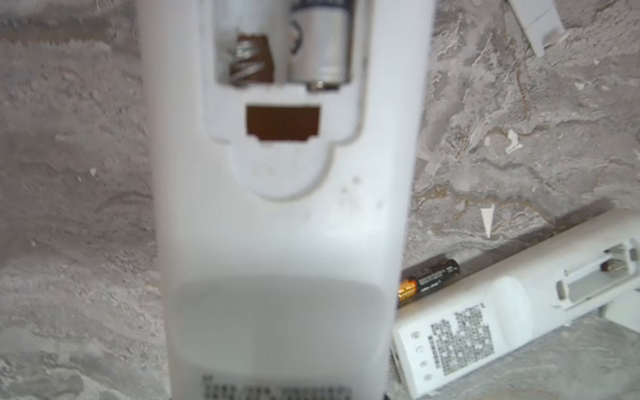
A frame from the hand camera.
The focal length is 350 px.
estimated 3D distance, the bare spring at (249, 59) to the white remote control at (282, 231): 3 cm
the bare spring at (249, 59) depth: 5 cm
how much farther the surface at (496, 365) is than the surface at (231, 196): 19 cm
3D dist the surface at (496, 365) to the surface at (540, 153): 13 cm
farther item, the surface at (134, 288) vs the white remote control at (282, 231): the surface at (134, 288)
front-most of the surface at (114, 31), the surface at (540, 153): the surface at (114, 31)
